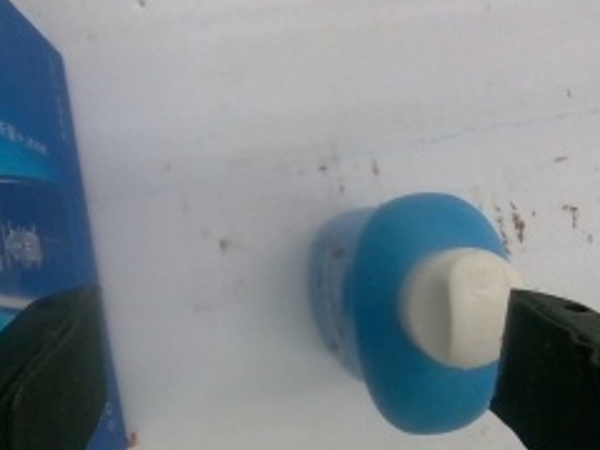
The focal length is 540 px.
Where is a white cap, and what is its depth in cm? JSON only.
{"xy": [456, 303], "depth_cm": 13.7}
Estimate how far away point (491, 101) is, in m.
0.328
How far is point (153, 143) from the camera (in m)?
0.332
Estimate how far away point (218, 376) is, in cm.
33.8
